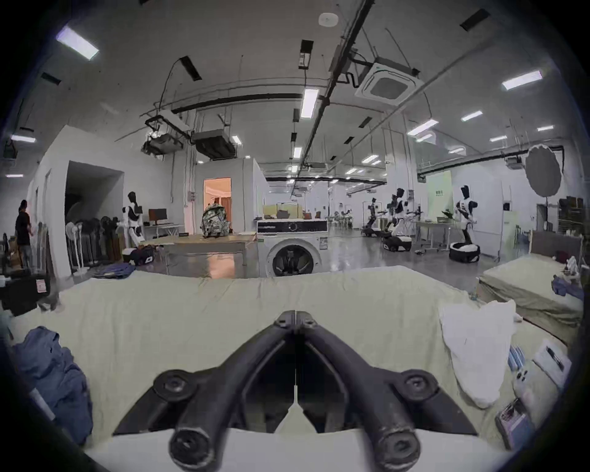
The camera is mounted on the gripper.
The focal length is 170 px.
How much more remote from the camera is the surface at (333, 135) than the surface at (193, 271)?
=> about 5.48 m
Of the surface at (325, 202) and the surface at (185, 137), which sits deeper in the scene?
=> the surface at (325, 202)
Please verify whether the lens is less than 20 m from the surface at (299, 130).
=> yes
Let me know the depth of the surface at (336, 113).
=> about 6.00 m
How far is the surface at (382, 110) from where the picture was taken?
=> about 5.27 m
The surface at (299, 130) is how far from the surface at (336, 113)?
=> about 2.19 m
